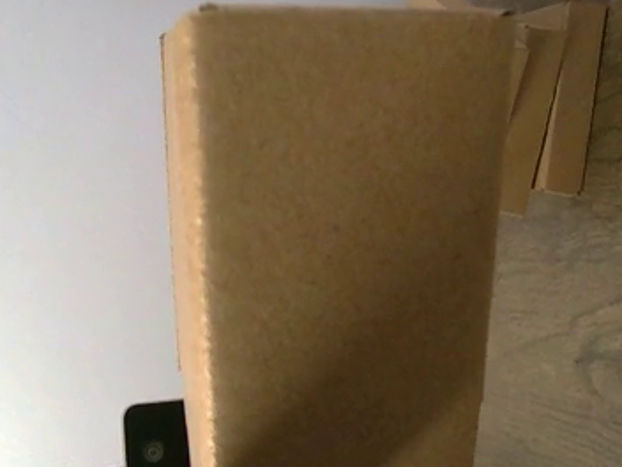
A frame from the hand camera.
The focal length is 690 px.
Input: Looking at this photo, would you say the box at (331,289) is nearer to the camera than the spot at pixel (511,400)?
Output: yep
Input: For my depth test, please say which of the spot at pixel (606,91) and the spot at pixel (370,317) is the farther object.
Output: the spot at pixel (606,91)
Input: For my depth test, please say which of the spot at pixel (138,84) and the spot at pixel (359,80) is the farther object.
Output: the spot at pixel (138,84)
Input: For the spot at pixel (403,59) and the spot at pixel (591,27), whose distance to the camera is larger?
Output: the spot at pixel (591,27)
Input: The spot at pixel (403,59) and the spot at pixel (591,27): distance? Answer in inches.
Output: 19.0 in
